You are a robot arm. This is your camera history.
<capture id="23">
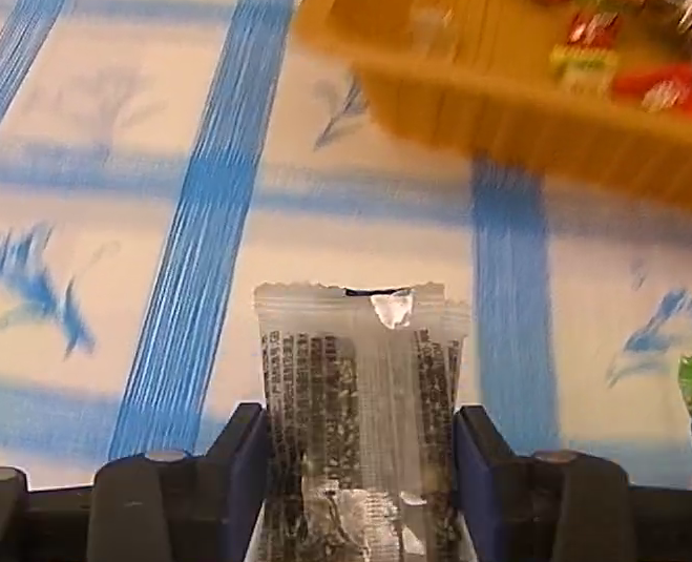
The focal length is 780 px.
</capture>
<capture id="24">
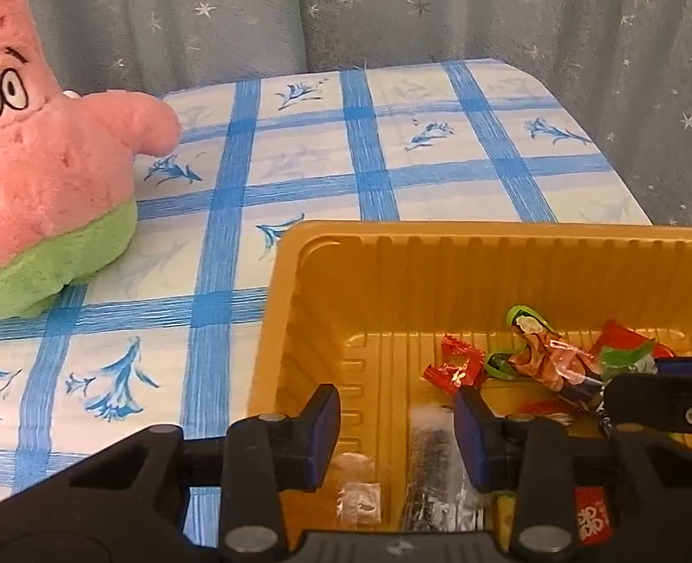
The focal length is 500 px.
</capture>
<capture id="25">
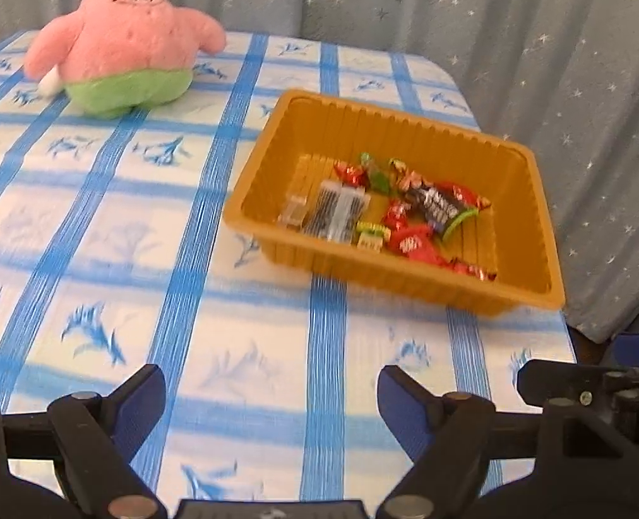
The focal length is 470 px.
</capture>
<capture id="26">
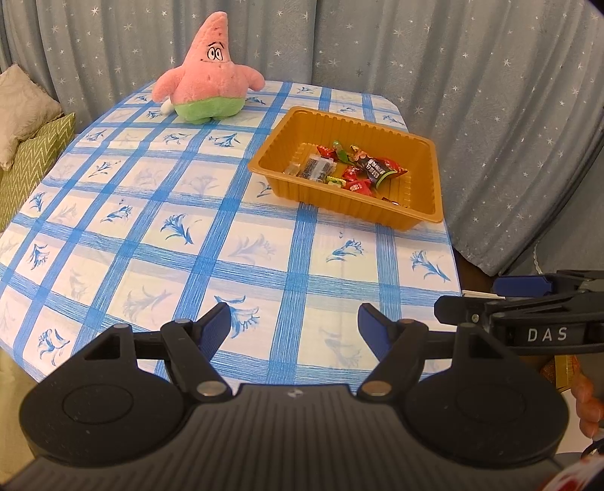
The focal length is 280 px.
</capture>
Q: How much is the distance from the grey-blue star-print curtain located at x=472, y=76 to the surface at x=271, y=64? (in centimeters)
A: 65.9
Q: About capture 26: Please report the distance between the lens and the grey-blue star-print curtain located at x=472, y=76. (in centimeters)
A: 67.7
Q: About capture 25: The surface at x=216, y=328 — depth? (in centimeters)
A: 34.8
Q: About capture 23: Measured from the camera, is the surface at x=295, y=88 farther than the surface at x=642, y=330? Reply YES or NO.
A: YES
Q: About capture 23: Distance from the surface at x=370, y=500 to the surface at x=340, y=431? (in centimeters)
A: 1.5
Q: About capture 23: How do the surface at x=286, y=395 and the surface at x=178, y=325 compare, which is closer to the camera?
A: surface at x=286, y=395
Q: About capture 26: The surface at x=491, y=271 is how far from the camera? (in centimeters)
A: 124.4
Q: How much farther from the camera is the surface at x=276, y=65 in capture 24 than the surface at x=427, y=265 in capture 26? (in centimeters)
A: 16.5
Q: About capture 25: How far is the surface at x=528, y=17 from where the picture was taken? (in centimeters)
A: 77.5
